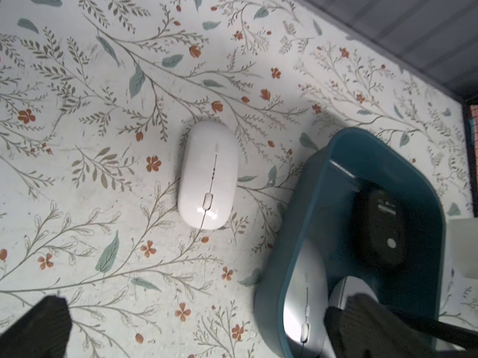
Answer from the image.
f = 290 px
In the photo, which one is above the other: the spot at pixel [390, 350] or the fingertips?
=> The fingertips appear above the spot at pixel [390, 350] in the photo.
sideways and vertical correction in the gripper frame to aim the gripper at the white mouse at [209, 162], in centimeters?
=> Aligning the claw with the white mouse at [209, 162] in the gripper's frame takes 0.8 cm right and 6.1 cm down.
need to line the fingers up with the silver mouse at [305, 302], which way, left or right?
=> The silver mouse at [305, 302]? right.
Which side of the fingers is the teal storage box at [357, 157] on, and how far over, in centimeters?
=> 19.0 cm right, approximately.
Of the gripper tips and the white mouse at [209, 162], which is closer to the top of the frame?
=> The white mouse at [209, 162] is closer to the top edge than the gripper tips.
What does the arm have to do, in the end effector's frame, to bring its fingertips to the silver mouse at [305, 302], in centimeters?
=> In the end effector's own frame, reaching the silver mouse at [305, 302] takes a move of 9.9 cm right, 16.7 cm down and 12.5 cm forward.
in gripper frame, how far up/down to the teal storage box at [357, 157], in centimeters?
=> The TCP, moving up or down in the gripper's own frame to center on the teal storage box at [357, 157], needs to go 8.8 cm down.
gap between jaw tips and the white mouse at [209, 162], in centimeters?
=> The fingertips are 20.2 cm from the white mouse at [209, 162].
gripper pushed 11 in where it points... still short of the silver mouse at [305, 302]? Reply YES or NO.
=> NO
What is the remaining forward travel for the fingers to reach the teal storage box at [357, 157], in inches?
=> Roughly 9.8 in ahead of the tips.
